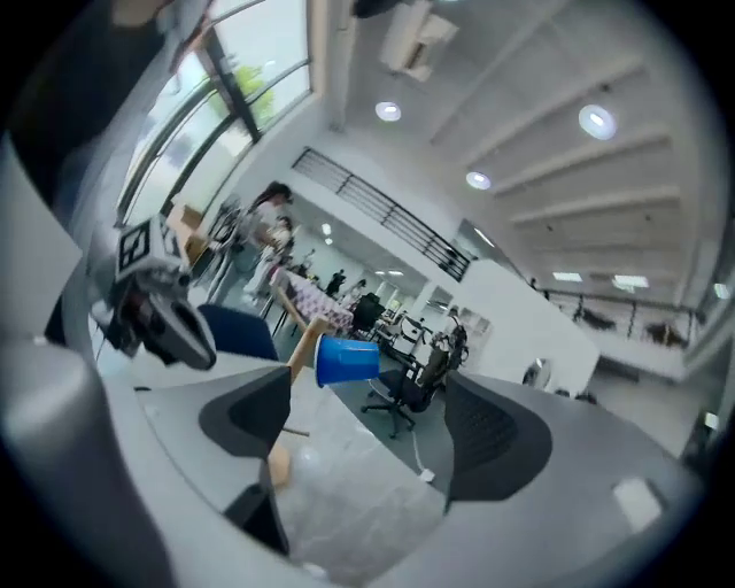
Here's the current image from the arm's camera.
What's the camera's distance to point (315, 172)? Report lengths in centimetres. I'd say 419.1 cm.
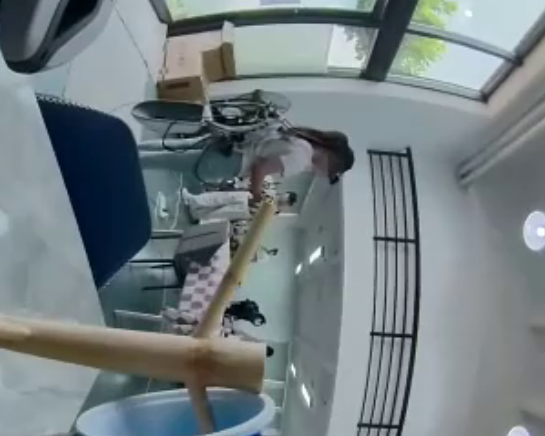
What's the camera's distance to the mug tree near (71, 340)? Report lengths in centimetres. I'd say 10.4 cm.
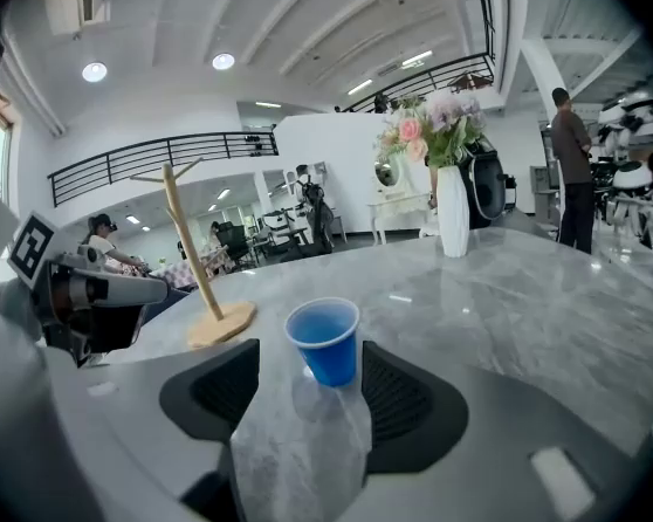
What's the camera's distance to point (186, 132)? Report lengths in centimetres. I'd say 306.3 cm.
